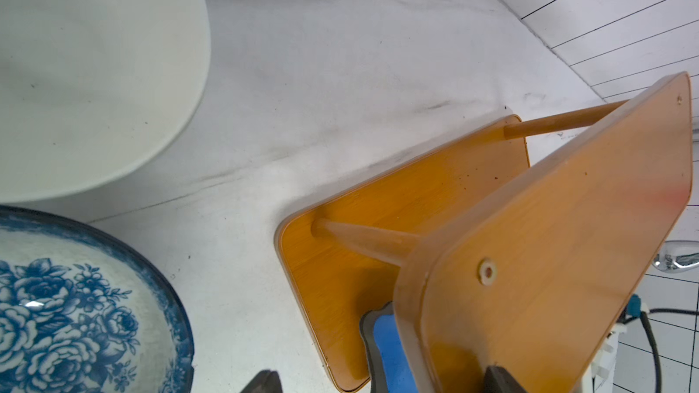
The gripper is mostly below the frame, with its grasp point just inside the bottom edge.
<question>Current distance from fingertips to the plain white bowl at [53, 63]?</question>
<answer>roughly 191 mm</answer>
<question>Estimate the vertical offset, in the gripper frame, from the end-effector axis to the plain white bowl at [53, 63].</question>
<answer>84 mm up</answer>
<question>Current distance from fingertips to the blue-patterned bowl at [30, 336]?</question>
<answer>roughly 156 mm</answer>
